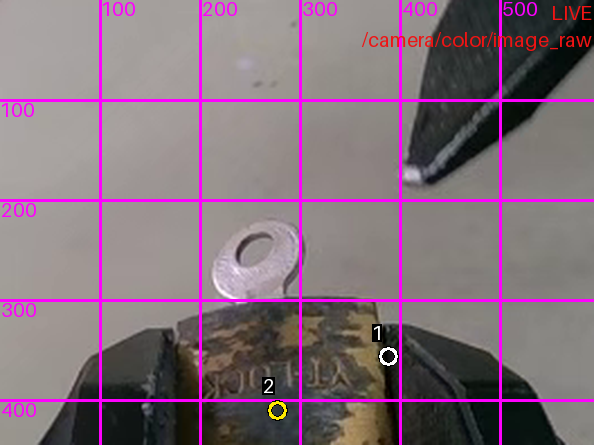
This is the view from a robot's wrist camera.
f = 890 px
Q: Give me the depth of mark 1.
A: 0.097 meters
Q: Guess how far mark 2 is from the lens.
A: 0.089 meters
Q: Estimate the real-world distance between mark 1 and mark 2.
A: 0.015 meters
